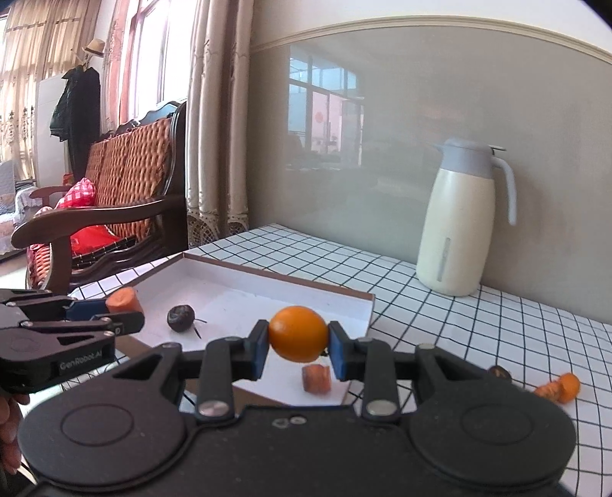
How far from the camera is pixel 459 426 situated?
0.046 metres

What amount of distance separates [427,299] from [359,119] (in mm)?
420

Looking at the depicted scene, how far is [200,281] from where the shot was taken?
469 mm

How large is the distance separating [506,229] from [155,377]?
0.598m

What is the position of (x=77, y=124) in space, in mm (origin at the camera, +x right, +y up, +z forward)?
(-1717, 1043, 1510)

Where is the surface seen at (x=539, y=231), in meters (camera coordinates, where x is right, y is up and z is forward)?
(0.468, 0.055, 0.408)

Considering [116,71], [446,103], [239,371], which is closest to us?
[239,371]

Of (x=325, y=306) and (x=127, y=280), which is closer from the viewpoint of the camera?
(x=325, y=306)

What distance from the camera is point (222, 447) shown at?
0.044 meters

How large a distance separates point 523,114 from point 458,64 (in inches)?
6.48

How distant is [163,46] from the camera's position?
1.120m

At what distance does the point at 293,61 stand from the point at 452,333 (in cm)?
73.4

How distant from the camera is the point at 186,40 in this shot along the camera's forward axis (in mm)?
1024

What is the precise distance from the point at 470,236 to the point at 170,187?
859 mm

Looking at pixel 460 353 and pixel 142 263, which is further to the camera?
pixel 142 263

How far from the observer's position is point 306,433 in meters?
0.050

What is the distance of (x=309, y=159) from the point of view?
2.290ft

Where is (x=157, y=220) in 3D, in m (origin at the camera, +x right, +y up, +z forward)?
(-0.479, 0.129, 0.865)

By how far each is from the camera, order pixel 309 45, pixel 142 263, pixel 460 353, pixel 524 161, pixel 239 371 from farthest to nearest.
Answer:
pixel 142 263
pixel 309 45
pixel 524 161
pixel 460 353
pixel 239 371

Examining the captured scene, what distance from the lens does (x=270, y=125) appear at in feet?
2.435

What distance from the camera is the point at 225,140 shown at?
2.430 feet

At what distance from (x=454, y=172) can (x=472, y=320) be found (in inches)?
9.60

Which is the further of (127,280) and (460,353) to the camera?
(127,280)
